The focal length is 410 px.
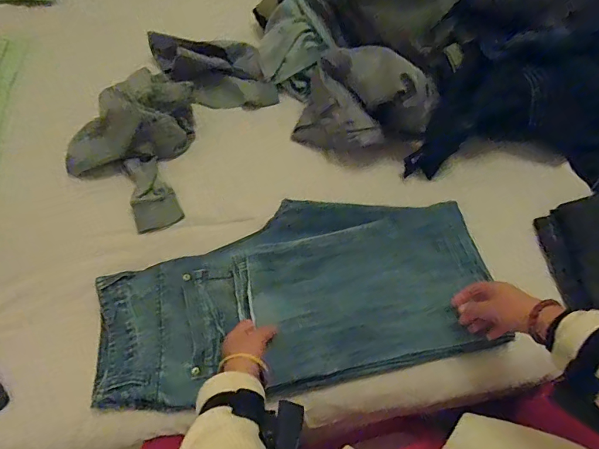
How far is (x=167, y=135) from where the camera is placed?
0.743 metres

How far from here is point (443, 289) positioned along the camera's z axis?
0.643 meters

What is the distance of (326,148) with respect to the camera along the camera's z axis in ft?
2.511

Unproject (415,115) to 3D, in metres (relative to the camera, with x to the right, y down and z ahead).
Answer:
(0.195, -0.185, 0.698)

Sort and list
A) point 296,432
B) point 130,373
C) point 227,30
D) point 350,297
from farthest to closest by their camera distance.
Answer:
point 227,30 > point 350,297 > point 130,373 > point 296,432

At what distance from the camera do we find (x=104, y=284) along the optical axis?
2.034ft

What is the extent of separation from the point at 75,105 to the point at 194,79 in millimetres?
342

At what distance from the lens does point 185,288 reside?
61.9 cm

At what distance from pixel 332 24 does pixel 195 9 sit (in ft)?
1.756

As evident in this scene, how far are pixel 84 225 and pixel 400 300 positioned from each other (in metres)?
0.682

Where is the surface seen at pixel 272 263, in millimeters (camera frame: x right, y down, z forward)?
(-41, 60, 637)

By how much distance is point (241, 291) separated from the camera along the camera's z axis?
2.043 ft

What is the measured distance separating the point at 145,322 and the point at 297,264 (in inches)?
9.32

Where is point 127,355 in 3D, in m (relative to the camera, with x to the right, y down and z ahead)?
(-0.241, 0.183, 0.580)

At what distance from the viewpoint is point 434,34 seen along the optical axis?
0.682m

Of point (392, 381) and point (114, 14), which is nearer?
point (392, 381)

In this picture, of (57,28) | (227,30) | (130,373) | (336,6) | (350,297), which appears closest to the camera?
(130,373)

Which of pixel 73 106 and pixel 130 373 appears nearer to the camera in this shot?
pixel 130 373

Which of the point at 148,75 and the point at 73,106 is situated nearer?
the point at 148,75

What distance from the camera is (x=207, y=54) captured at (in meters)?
0.811

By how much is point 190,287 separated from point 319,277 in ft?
0.646

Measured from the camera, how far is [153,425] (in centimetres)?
57.0

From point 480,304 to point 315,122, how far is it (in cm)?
42.1
